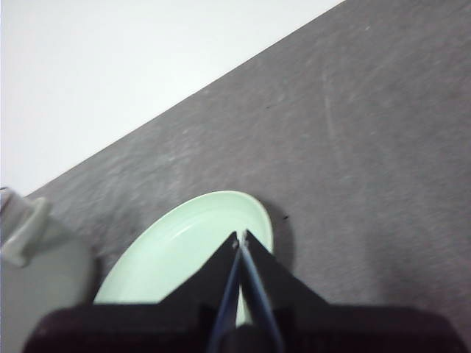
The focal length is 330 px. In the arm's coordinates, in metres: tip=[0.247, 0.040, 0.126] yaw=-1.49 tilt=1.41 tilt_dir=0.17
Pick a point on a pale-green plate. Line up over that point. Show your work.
Pale-green plate: pixel (185, 251)
Going straight down, the gripper lands: below the image
Error right in the image ≈ -0.130 m
Error up in the image ≈ 0.157 m
Image right, in the arm's axes = (cos(yaw), sin(yaw)) = (cos(-1.49), sin(-1.49)) = (0.081, -0.997)
Image up, in the arm's axes = (-sin(yaw), cos(yaw)) = (0.997, 0.081)
Move = error right × image right + error up × image up = -0.130 × (0.081, -0.997) + 0.157 × (0.997, 0.081) = (0.146, 0.142) m
Target = tip + move = (0.247, 0.040) + (0.146, 0.142) = (0.393, 0.182) m
Length of the move = √(0.146² + 0.142²) = 0.204 m
Already lined up (within 0.02 m)? 0.204 ≥ 0.02, so no
